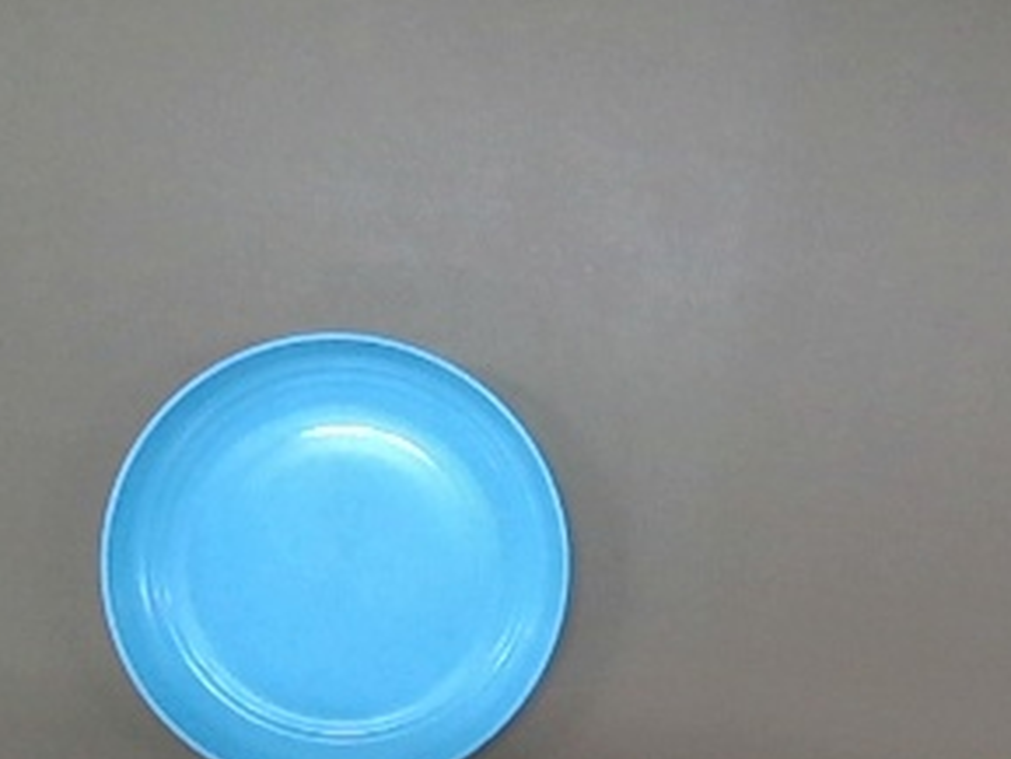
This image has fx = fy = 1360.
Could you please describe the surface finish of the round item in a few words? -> Smooth and glossy, with shiny highlights
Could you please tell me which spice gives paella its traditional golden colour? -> Saffron
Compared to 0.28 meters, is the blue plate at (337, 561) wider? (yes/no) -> no
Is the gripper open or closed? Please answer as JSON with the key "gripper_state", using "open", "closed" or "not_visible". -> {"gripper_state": "not_visible"}
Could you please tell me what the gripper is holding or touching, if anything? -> No gripper is visible in the photo, so I can't see it holding or touching anything.
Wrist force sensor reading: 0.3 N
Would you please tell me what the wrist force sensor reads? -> 0.3 N
